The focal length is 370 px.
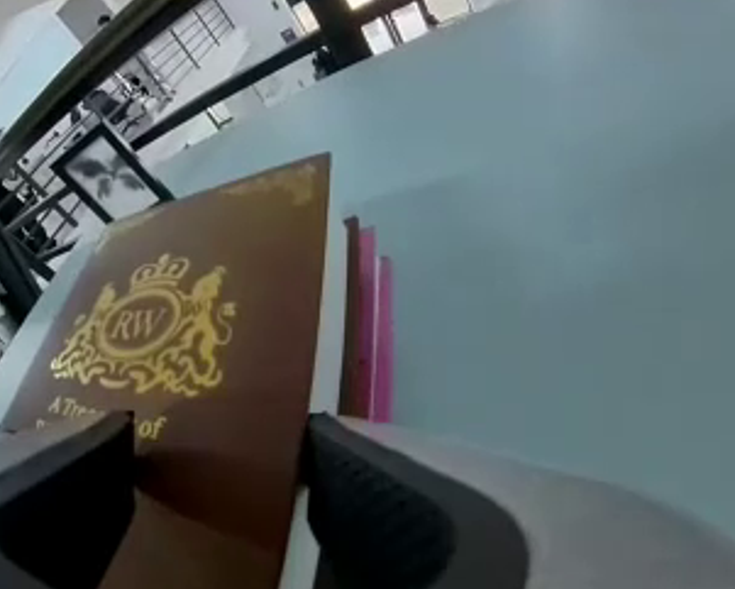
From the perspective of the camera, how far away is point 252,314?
120 mm

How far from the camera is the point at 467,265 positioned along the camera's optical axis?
23.3 cm

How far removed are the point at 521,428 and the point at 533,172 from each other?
16.8 centimetres

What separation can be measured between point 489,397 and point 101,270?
190mm

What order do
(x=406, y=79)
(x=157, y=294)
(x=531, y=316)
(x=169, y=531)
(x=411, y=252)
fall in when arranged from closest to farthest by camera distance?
(x=169, y=531), (x=157, y=294), (x=531, y=316), (x=411, y=252), (x=406, y=79)

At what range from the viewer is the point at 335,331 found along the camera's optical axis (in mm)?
134

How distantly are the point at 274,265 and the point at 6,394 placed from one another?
1.544 feet

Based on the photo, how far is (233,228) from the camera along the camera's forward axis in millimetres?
133

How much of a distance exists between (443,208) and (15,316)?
935mm

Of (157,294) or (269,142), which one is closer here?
(157,294)

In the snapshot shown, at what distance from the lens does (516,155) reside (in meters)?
0.27

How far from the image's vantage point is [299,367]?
0.373ft

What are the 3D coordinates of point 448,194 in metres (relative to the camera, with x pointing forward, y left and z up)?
(0.274, -0.060, 0.070)

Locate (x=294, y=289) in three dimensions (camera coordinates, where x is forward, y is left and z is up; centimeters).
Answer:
(12.3, 2.4, 0.1)

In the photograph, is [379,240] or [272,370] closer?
[272,370]

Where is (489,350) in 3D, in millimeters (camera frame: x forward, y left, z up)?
(199, -62, -28)

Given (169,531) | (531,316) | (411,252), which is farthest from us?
(411,252)

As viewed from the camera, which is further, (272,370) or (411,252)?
(411,252)

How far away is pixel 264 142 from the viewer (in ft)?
1.45

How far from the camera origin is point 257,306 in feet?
0.40

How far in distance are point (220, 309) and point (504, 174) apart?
224 millimetres

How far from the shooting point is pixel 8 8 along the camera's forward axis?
1.69 meters

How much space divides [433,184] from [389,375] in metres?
0.15
